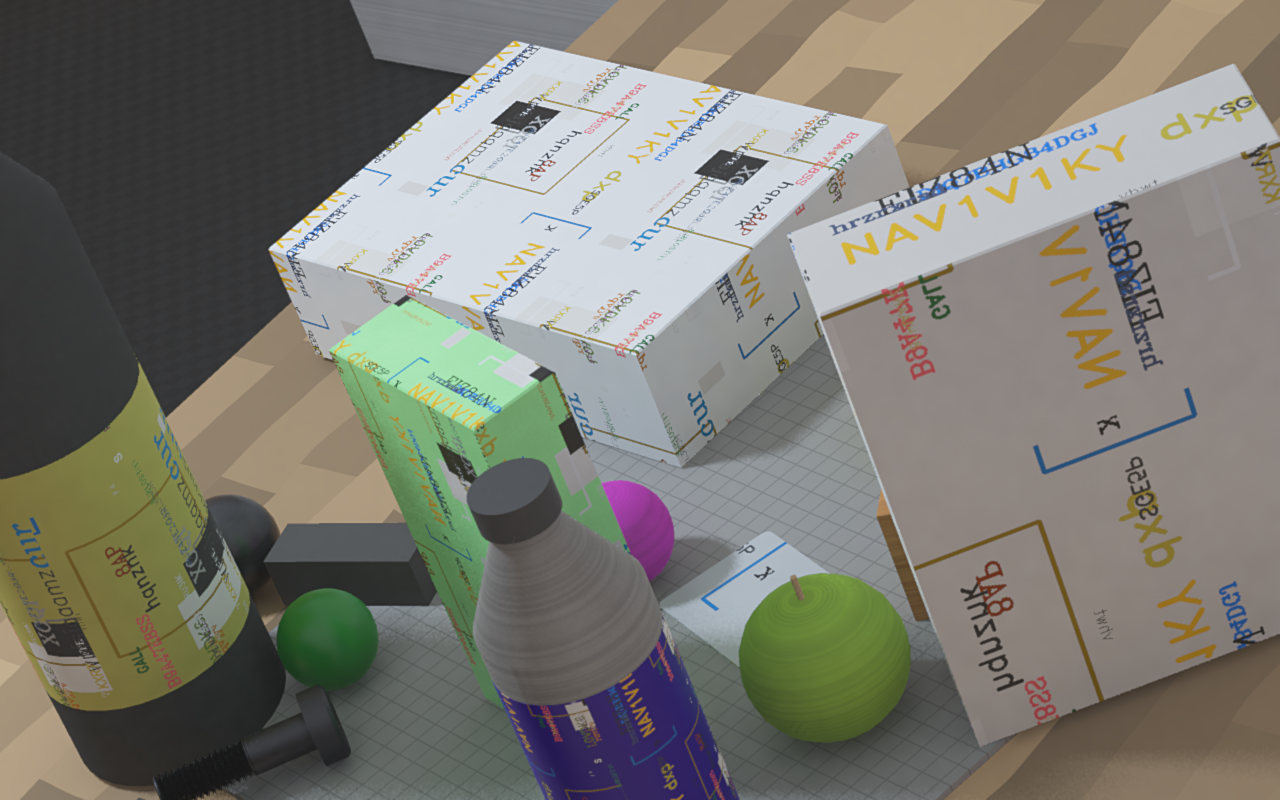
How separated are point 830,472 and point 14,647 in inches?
13.92

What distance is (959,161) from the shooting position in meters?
1.938

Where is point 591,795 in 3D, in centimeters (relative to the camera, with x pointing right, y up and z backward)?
(-1.7, -13.7, -156.9)

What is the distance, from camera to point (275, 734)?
172.7 cm

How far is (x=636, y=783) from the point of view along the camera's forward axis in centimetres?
156.6

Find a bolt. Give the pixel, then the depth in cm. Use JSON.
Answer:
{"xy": [263, 750], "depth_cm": 172.5}

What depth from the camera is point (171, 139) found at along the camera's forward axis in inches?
149.49

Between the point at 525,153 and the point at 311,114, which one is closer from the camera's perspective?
the point at 525,153

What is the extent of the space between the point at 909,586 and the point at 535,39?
1980 millimetres

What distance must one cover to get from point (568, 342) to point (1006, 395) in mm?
314

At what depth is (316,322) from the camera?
195.5 centimetres

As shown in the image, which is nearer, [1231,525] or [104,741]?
[1231,525]

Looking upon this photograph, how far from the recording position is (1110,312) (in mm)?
1533

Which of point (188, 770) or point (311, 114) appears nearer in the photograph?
point (188, 770)

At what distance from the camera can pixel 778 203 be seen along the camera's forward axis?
1.840 metres

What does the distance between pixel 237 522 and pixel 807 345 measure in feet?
0.798

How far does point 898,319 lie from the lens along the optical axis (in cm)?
152.0

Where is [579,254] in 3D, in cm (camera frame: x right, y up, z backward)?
(-2.5, 6.0, -185.8)

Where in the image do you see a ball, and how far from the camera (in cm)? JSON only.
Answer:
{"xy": [327, 639], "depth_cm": 174.9}
